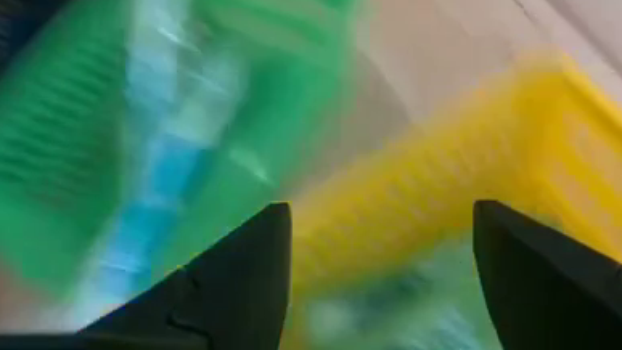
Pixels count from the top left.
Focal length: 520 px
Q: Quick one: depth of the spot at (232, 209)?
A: 20.1 cm
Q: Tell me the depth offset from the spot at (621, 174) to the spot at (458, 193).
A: 2.5 cm
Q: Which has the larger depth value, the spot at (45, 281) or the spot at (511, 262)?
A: the spot at (45, 281)
